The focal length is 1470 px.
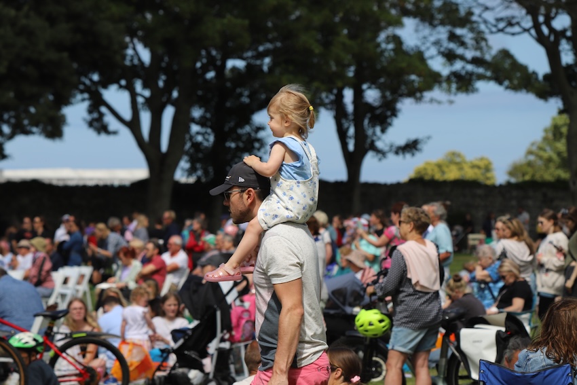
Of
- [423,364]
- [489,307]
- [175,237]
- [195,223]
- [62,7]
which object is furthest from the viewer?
[62,7]

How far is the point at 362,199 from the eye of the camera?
66606mm

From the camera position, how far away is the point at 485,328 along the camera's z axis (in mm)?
12177

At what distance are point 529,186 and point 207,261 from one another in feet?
172

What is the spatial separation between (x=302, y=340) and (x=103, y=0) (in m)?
37.0

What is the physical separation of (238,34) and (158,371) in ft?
93.6

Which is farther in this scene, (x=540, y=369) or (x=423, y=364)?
(x=423, y=364)

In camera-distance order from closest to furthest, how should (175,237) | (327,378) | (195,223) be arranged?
(327,378)
(175,237)
(195,223)

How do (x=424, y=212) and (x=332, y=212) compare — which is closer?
(x=424, y=212)

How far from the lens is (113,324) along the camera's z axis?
55.1ft

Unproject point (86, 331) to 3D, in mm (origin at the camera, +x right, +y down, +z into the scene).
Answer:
(-2039, 1405, 14864)

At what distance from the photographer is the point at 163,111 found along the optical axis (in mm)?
51361

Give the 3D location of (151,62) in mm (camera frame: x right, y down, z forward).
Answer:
(-4568, -4309, 48916)

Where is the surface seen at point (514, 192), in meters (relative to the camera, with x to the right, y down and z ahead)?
(10.54, 0.00, 68.76)

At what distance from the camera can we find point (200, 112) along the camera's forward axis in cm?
5630

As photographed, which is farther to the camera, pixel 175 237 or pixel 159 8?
pixel 159 8

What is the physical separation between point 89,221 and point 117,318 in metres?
39.7

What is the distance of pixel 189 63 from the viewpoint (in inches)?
1742

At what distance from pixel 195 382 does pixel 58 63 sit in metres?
25.6

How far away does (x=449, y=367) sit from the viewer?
12696 mm

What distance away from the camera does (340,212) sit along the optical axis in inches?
2531

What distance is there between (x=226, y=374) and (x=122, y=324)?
1.86 m

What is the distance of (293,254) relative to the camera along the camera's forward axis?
5.85 m
